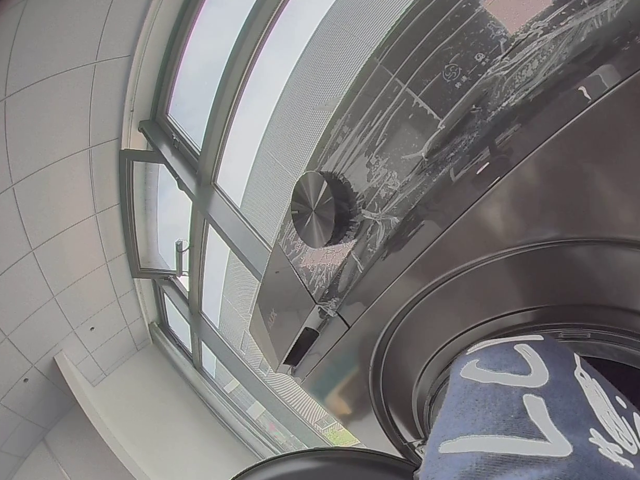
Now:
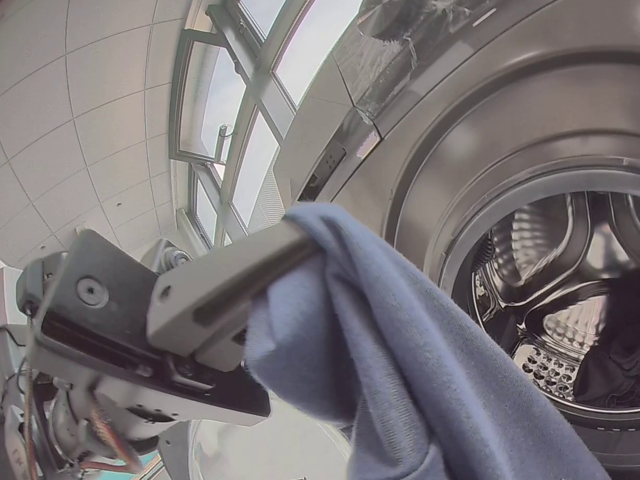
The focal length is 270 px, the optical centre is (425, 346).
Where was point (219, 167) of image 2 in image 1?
[182, 278]
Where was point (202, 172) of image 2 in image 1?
[167, 286]
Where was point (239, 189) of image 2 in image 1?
[205, 296]
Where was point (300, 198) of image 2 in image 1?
[285, 361]
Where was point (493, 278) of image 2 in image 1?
hidden
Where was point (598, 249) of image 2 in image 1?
hidden
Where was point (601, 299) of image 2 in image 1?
hidden
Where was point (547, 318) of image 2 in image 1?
hidden
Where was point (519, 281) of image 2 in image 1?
hidden
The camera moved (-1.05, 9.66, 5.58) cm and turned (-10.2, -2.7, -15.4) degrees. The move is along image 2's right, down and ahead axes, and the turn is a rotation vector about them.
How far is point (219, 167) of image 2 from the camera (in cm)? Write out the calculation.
Same point in image 1: (182, 278)
Lens distortion: too large to triangulate
Depth ≈ 172.3 cm
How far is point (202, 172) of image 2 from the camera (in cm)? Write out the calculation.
Same point in image 1: (167, 286)
Lens distortion: too large to triangulate
Depth ≈ 187.5 cm
